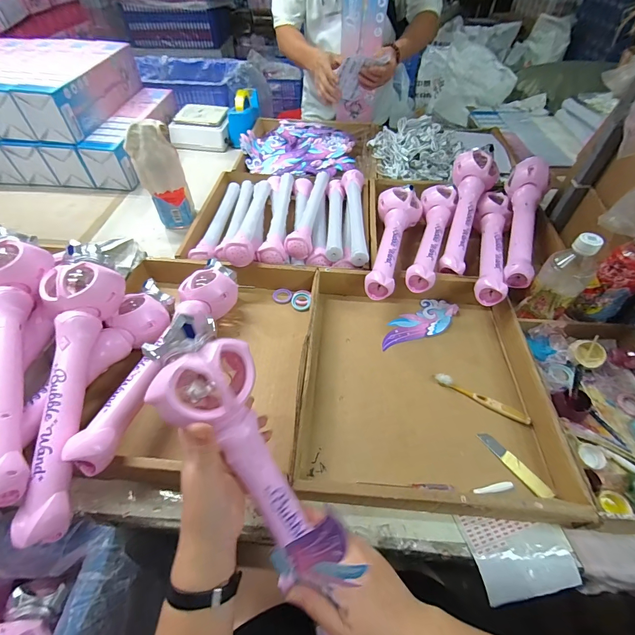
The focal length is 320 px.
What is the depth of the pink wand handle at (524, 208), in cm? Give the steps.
Endpoints: (531, 156), (510, 287)
Real size: about 26.0 cm
Size in the image = sqrt((531 - 510)^2 + (287 - 156)^2) = 133 px
Depth = focal length * real size / size in the image = 320 * 26.0 / 133 = 62.6 cm
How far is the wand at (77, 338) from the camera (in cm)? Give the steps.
Endpoints: (88, 261), (21, 547)
Real size: about 37.8 cm
Size in the image = sqrt((88 - 21)^2 + (547 - 261)^2) = 294 px
Depth = focal length * real size / size in the image = 320 * 37.8 / 294 = 41.1 cm
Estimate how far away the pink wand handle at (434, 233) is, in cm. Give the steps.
Endpoints: (442, 185), (417, 293)
Real size: about 22.8 cm
Size in the image = sqrt((442 - 417)^2 + (293 - 185)^2) = 111 px
Depth = focal length * real size / size in the image = 320 * 22.8 / 111 = 65.7 cm
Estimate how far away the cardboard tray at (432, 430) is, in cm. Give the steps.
Endpoints: (290, 475), (583, 477)
Real size: about 45.3 cm
Size in the image = sqrt((583 - 290)^2 + (477 - 475)^2) = 293 px
Depth = focal length * real size / size in the image = 320 * 45.3 / 293 = 49.5 cm
